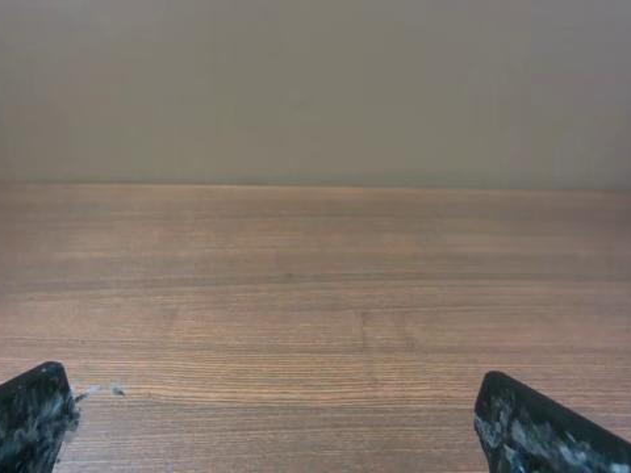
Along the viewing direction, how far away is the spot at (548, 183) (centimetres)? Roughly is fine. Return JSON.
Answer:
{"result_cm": 68}
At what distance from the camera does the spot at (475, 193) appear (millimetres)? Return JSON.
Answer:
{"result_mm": 639}
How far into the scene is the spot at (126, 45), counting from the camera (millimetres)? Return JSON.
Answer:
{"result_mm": 526}
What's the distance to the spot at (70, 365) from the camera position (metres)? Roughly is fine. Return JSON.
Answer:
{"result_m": 0.31}
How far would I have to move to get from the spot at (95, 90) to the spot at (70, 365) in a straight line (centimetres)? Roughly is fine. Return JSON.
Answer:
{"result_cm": 40}
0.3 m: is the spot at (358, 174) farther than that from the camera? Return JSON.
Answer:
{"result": true}
